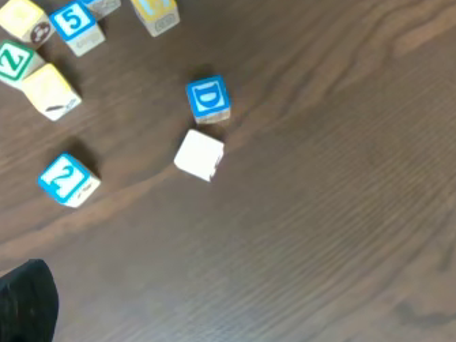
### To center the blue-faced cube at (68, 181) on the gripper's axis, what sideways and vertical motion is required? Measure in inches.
left by 6.2; down by 4.2

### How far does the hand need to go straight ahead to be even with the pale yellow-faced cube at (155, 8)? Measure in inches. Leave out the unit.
12.9

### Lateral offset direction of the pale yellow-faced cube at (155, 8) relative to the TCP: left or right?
left

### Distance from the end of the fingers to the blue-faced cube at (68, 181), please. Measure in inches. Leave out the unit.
11.5

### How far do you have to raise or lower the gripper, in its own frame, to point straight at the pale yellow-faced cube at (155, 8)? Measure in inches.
up by 0.3

